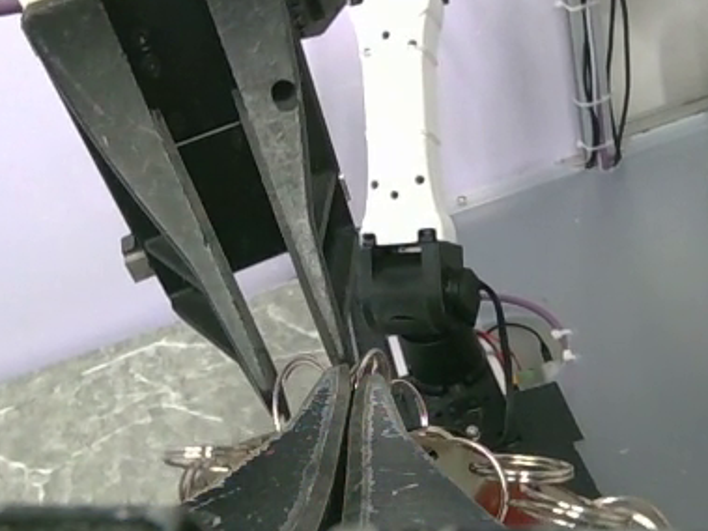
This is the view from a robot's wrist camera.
From the viewpoint of this photo, the surface at <27, 0> is 20.7 centimeters away.
Along the camera's viewing axis, the surface at <449, 270> is 54.3 centimeters out.
Looking through the camera, the surface at <652, 12> is about 88.6 centimeters away.
